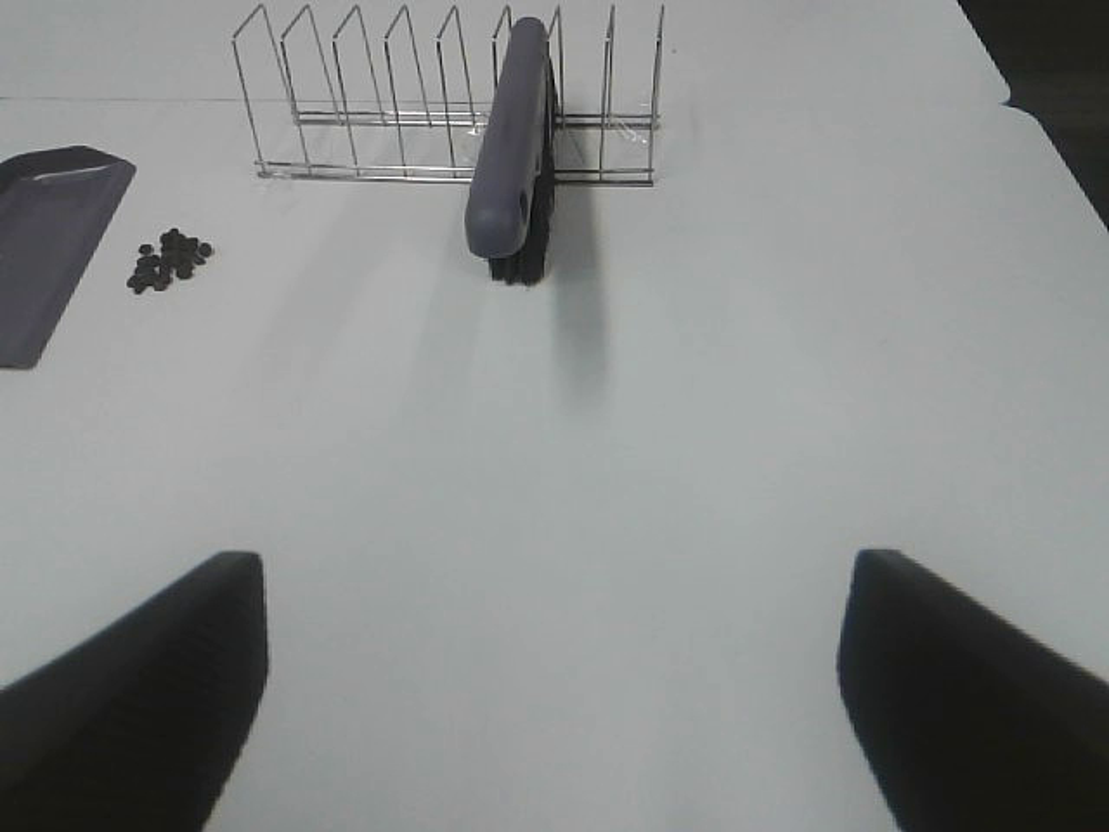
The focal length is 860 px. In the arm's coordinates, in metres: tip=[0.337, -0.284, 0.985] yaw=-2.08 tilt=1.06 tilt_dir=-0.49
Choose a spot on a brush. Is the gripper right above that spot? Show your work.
Brush: at (515, 146)
Spot straight below the gripper: below the picture
Error right in the picture ≈ -0.020 m
Error up in the picture ≈ 0.331 m
Picture right, in the arm's axes = (cos(yaw), sin(yaw)) = (cos(-2.08), sin(-2.08)) = (-0.487, -0.873)
Picture up, in the arm's axes = (-sin(yaw), cos(yaw)) = (0.873, -0.487)
Move = error right × picture right + error up × picture up = -0.020 × (-0.487, -0.873) + 0.331 × (0.873, -0.487) = (0.299, -0.144) m
Goal = tip + move = (0.337, -0.284) + (0.299, -0.144) = (0.636, -0.428) m
Length of the move = √(0.299² + (-0.144)²) = 0.332 m
Lined up (within 0.02 m)? 0.332 ≥ 0.02, so no
